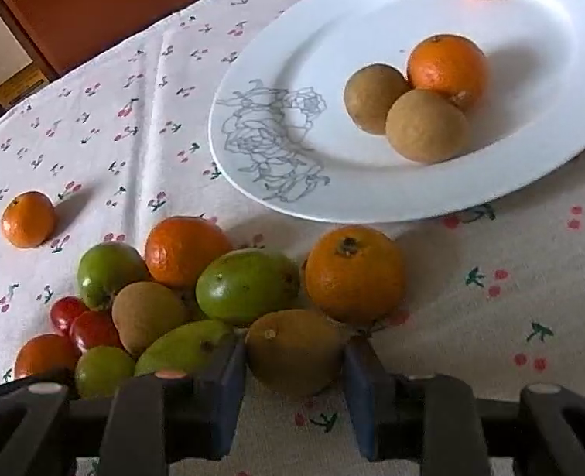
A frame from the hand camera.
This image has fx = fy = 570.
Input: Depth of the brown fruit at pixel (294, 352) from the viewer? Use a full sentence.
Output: The depth of the brown fruit at pixel (294, 352) is 139 millimeters.
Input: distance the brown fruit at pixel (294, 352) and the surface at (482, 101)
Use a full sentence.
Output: The Euclidean distance from the brown fruit at pixel (294, 352) to the surface at (482, 101) measures 139 millimeters.
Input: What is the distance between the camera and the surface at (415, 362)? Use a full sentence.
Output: The range from the camera to the surface at (415, 362) is 166 millimeters.
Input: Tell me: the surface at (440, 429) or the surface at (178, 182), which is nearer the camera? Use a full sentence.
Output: Weighing the surface at (440, 429) against the surface at (178, 182) for camera distance, the nearer is the surface at (440, 429).
